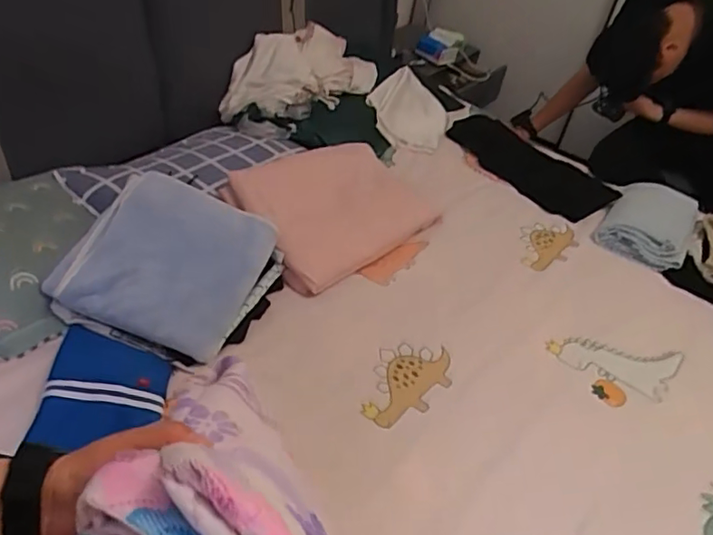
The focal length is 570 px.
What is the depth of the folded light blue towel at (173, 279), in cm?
115.9
